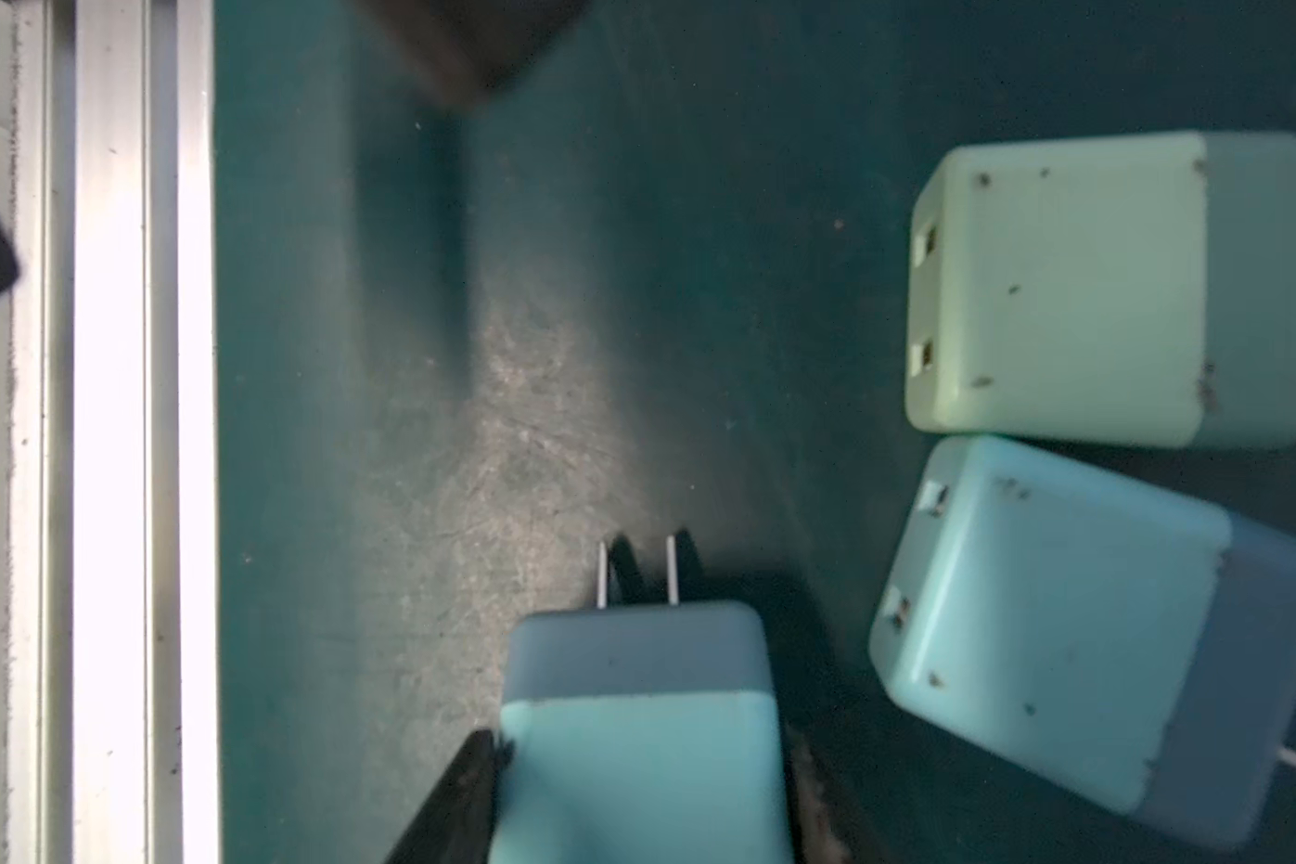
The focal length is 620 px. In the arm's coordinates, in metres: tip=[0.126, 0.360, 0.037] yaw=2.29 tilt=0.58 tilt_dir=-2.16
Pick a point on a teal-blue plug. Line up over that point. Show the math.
Teal-blue plug: at (1096, 628)
Spot straight below the gripper: (653, 786)
Offset right in the picture ≈ 0.061 m
Offset up in the picture ≈ 0.024 m
Picture right, in the arm's axes = (cos(yaw), sin(yaw)) = (cos(2.29), sin(2.29)) = (-0.659, 0.752)
Picture up, in the arm's axes = (-sin(yaw), cos(yaw)) = (-0.752, -0.659)
Move = offset right × picture right + offset up × picture up = 0.061 × (-0.659, 0.752) + 0.024 × (-0.752, -0.659) = (-0.058, 0.030) m
New position = tip + move = (0.126, 0.360) + (-0.058, 0.030) = (0.068, 0.390) m
Length of the move = √((-0.058)² + 0.030²) = 0.065 m
Already lined up (within 0.02 m)? 0.065 ≥ 0.02, so no
